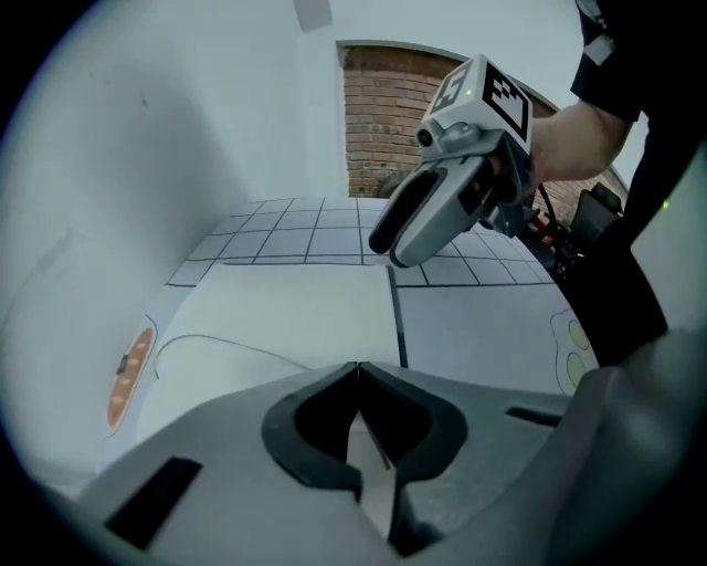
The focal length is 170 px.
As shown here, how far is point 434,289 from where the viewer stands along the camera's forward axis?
0.168 m

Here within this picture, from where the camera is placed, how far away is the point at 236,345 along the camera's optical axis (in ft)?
0.394

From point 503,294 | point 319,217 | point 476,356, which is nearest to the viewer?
point 476,356

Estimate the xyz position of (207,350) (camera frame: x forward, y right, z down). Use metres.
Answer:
(0.113, -0.131, 0.062)

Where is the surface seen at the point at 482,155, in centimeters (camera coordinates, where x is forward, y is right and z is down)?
(8.0, 8.6, -8.5)

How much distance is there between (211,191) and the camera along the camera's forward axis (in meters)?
0.241

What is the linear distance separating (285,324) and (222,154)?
1.284 feet

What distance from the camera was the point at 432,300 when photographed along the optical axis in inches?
6.21

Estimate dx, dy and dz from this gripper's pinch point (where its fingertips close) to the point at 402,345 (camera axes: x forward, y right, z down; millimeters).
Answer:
(17, 31, -1)

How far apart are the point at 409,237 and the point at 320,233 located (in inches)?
6.30

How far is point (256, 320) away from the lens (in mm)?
138

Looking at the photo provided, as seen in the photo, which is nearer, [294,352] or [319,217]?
[294,352]

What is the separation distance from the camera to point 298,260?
19.5 cm

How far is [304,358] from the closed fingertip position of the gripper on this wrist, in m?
0.047

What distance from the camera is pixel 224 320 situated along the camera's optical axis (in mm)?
135

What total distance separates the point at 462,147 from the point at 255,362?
23.5cm

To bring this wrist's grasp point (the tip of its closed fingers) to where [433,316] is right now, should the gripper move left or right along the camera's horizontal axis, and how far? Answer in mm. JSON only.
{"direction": "right", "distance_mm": 65}

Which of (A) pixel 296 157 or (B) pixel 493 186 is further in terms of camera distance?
(A) pixel 296 157

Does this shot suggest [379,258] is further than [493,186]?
Yes

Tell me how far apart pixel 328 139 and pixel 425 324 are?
3.365ft

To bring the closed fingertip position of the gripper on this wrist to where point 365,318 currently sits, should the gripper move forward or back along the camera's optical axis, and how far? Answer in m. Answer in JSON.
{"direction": "forward", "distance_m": 0.034}

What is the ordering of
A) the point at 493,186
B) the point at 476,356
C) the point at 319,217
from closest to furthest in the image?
1. the point at 493,186
2. the point at 476,356
3. the point at 319,217

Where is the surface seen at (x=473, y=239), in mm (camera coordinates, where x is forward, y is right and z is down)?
(239, 197, -70)

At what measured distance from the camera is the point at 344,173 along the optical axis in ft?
3.246

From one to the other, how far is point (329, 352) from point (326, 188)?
1047 millimetres

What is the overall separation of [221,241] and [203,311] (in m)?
0.142

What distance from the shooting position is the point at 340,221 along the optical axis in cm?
26.1
